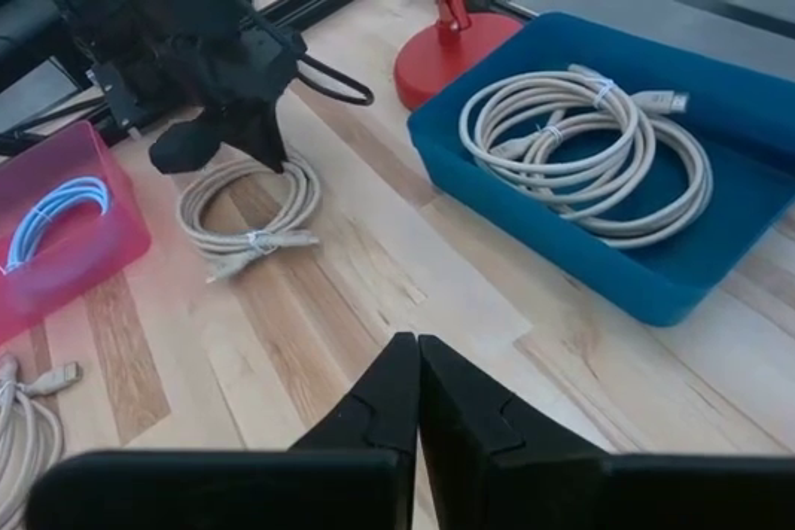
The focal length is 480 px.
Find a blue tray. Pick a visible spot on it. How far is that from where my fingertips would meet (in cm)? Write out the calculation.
Where the fingertips would meet: at (419, 352), depth ≈ 10.9 cm
Blue tray: at (765, 124), depth ≈ 35.1 cm
Forward = object depth - fingertip depth = 35.1 - 10.9 = 24.2 cm
Right of the fingertips ≈ 27.8 cm
Down from the fingertips ≈ -12.6 cm
Total distance = √(forward² + right² + down²) = √(24.2² + 27.8² + (-12.6)²) = 39.0 cm
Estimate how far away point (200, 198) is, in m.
0.509
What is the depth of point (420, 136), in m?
0.391
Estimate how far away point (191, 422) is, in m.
0.376
